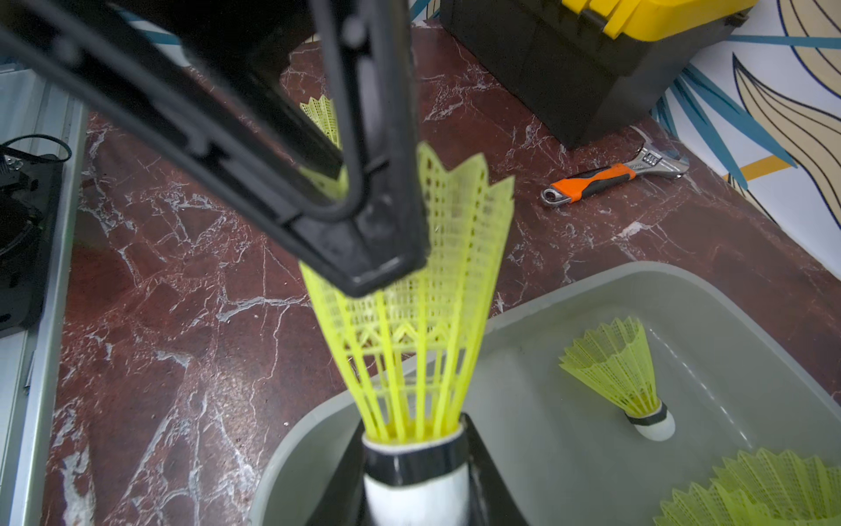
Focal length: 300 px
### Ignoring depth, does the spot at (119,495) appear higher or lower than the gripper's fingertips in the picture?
lower

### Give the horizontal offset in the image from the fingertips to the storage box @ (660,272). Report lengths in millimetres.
right: 190

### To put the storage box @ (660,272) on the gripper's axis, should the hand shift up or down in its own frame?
down

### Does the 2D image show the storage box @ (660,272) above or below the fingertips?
above

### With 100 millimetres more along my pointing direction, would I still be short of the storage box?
yes

